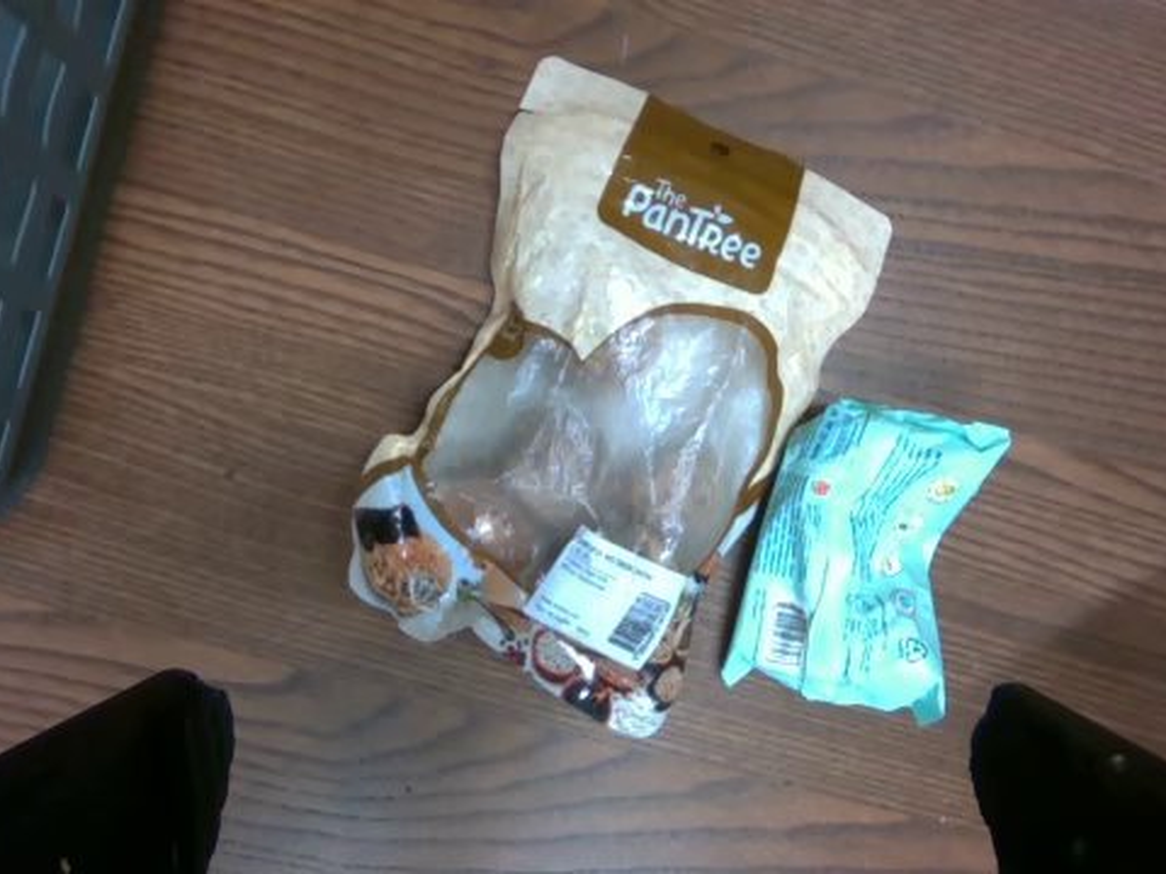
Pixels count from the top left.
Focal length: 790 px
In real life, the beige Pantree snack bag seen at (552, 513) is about 0.212 m long.
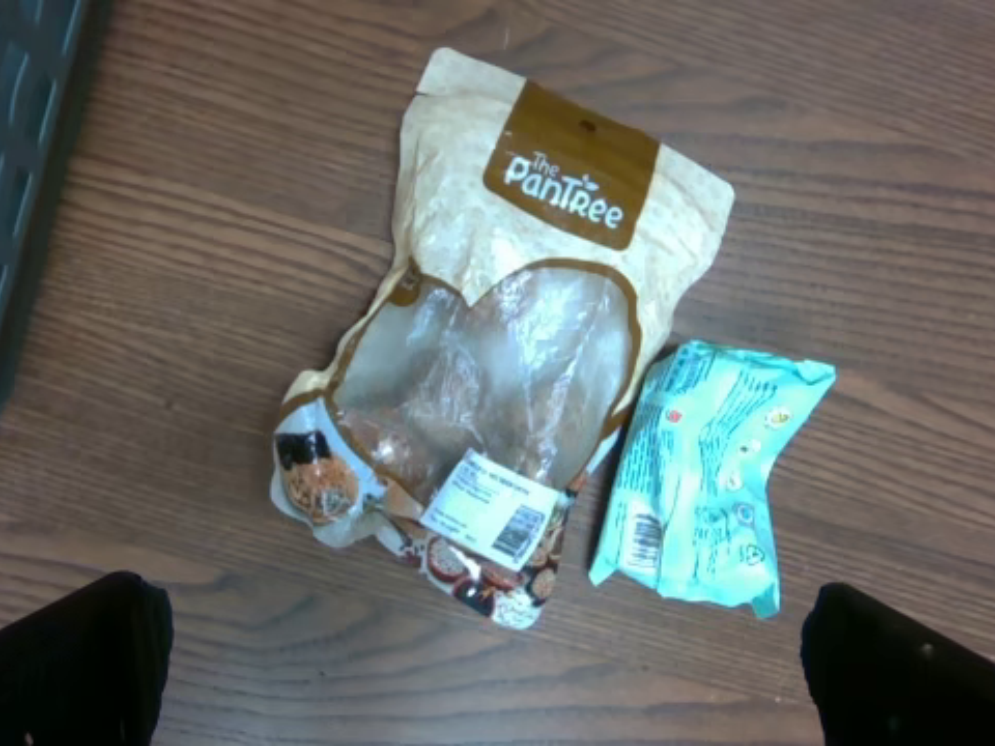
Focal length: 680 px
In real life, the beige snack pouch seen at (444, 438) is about 0.212 m long.
